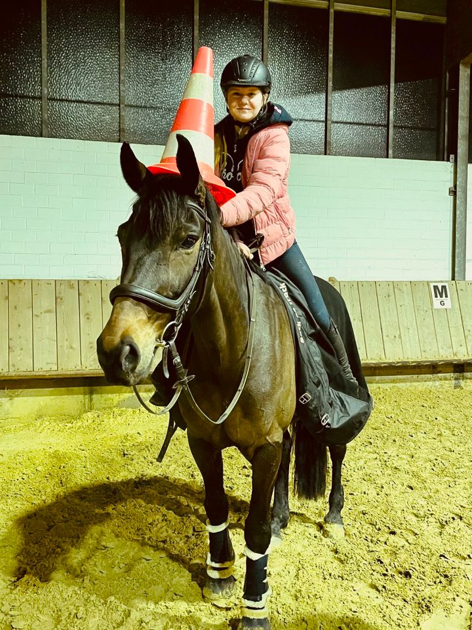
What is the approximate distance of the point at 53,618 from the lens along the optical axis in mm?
1907

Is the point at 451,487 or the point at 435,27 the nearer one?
the point at 451,487

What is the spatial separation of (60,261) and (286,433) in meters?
3.41

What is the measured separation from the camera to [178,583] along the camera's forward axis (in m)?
2.14

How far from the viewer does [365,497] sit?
2.99 metres

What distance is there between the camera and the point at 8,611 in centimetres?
192

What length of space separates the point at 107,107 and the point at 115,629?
16.5 feet

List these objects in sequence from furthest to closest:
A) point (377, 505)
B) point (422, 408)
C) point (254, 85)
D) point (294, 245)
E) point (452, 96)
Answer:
point (452, 96) > point (422, 408) > point (377, 505) > point (294, 245) > point (254, 85)

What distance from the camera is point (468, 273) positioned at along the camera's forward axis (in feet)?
20.1

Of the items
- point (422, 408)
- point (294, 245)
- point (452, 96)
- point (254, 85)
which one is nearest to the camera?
point (254, 85)

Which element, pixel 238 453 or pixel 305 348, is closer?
pixel 305 348

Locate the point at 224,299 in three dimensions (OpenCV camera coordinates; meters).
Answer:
(-0.04, -0.05, 1.69)

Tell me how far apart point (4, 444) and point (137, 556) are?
6.73 feet

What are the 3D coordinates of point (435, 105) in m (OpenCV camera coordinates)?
(2.54, -2.65, 6.16)

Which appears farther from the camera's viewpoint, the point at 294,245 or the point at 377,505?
the point at 377,505

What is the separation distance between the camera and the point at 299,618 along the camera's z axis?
1.92 m

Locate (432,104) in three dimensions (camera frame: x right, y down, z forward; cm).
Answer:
(249, -268, 616)

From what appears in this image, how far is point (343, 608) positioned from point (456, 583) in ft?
1.77

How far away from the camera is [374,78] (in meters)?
5.99

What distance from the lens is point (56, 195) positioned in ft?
16.4

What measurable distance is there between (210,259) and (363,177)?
4.76 metres

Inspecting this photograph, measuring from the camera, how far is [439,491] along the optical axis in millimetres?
3031

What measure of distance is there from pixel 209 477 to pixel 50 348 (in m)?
2.95
